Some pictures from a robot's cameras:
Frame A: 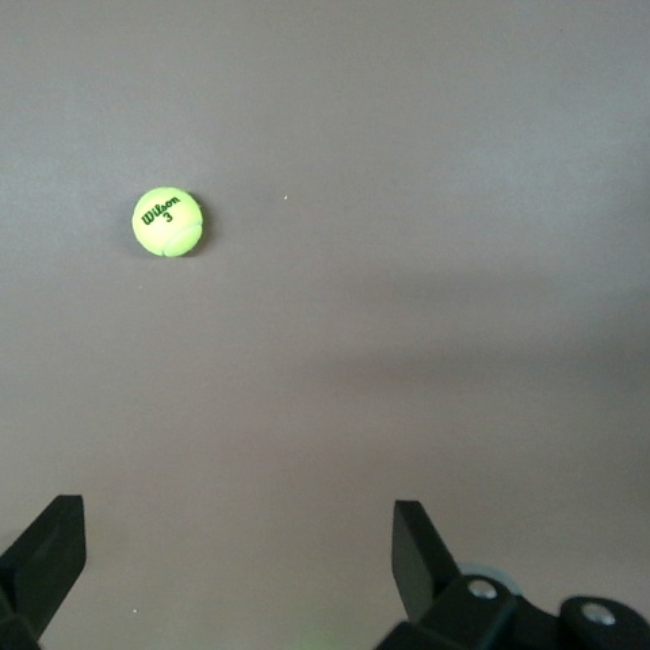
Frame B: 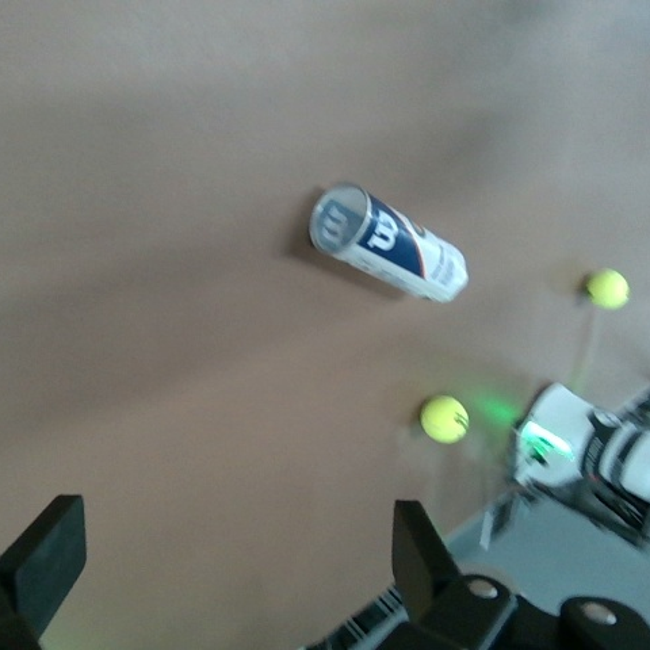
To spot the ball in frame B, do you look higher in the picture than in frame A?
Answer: No.
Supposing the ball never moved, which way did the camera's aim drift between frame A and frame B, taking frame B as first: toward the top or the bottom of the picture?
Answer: The bottom.
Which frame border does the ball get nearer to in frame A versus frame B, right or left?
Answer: Left.
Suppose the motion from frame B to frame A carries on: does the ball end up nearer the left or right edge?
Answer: Left.
